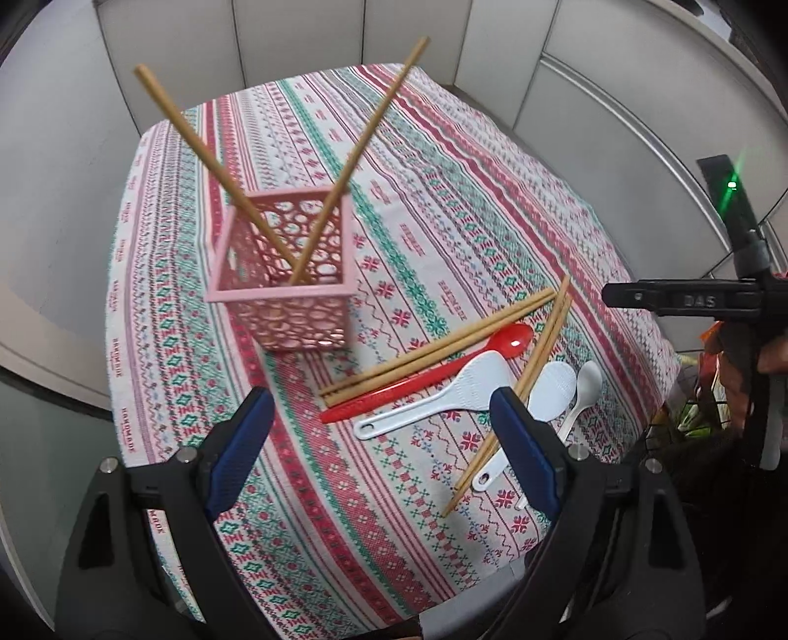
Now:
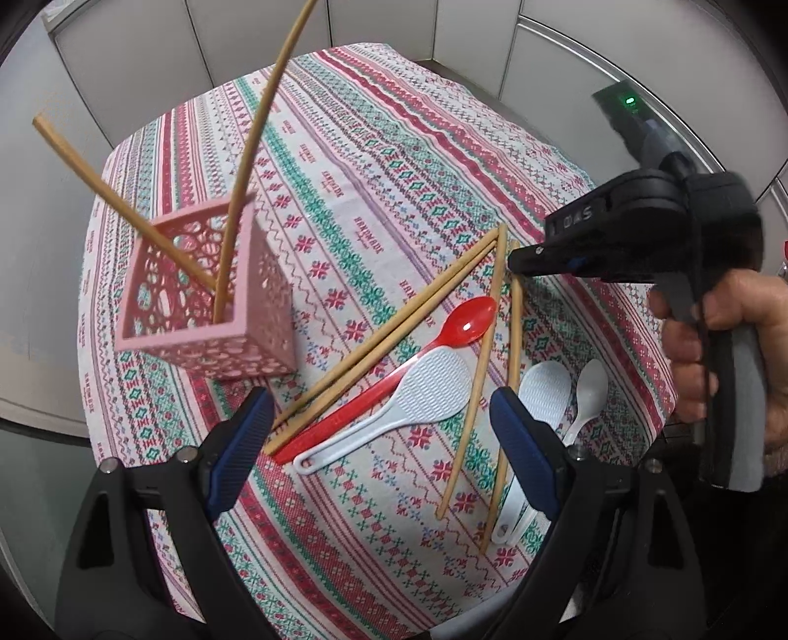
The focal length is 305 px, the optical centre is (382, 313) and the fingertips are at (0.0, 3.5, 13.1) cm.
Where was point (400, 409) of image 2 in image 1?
[456, 394]
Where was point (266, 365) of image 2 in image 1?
[329, 336]
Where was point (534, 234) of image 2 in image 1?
[547, 255]
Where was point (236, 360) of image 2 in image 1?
[308, 327]
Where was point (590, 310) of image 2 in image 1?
[589, 321]
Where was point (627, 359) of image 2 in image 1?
[618, 364]
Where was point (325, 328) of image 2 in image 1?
[375, 313]
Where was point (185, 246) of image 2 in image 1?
[271, 221]
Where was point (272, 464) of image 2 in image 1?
[318, 431]
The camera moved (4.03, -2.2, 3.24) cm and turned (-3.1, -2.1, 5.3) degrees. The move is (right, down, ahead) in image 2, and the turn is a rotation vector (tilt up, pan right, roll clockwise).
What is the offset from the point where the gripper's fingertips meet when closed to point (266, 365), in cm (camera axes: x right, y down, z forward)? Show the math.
Same point in image 1: (329, 336)
Lens distortion: too large to triangulate
Depth ≈ 16.0 cm
Right of the camera ≈ -6.5 cm
Down from the camera ≈ 2.9 cm
From the fingertips = (right, down, depth) - fingertips = (-6.5, 2.9, 16.0) - (0.0, 3.5, 13.1) = (-6.5, -0.6, 2.9) cm
If I closed now, would that point be between the fingertips? no
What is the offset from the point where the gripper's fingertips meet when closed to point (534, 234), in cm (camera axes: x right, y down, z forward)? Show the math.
Same point in image 1: (547, 255)
Lens distortion: too large to triangulate
Depth ≈ 23.4 cm
Right of the camera ≈ 13.2 cm
Down from the camera ≈ -6.8 cm
From the fingertips = (right, down, depth) - fingertips = (13.2, -6.8, 23.4) - (0.0, 3.5, 13.1) = (13.2, -10.3, 10.3) cm
If I closed now, would that point be between the fingertips? no
